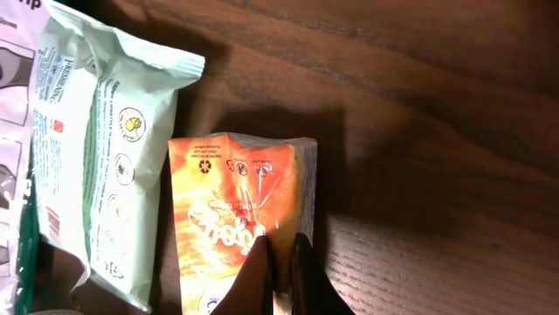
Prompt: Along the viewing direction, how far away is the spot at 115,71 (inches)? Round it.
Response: 4in

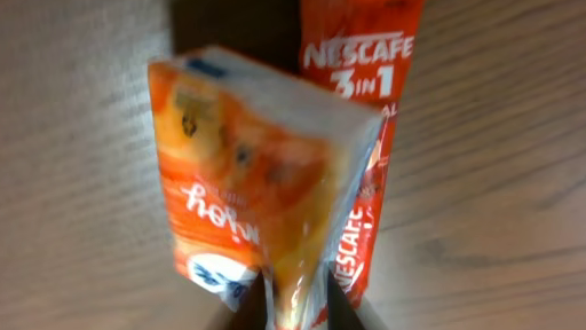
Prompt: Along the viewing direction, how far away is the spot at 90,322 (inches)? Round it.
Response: 7in

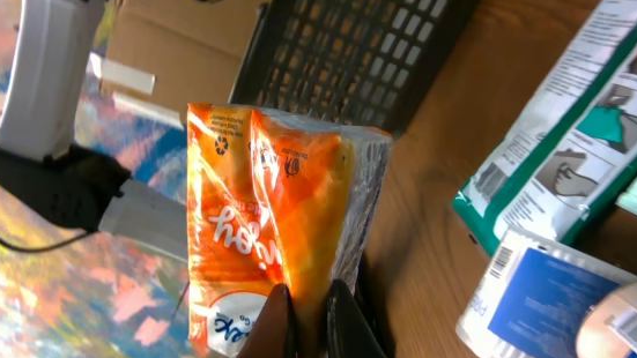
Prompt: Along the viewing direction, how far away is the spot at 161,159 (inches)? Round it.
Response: 40in

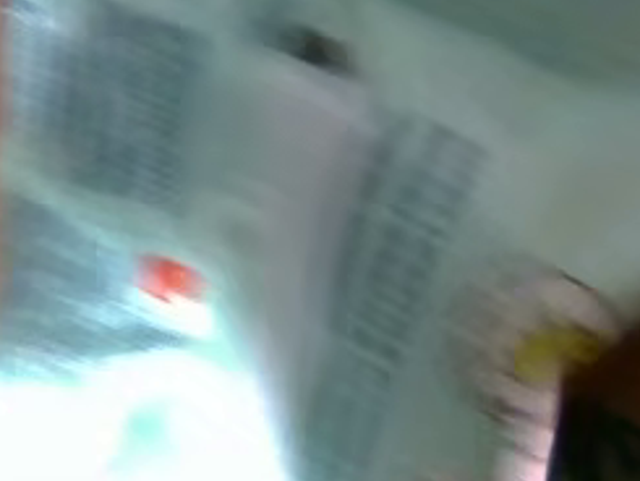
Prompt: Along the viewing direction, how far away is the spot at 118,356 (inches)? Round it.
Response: 4in

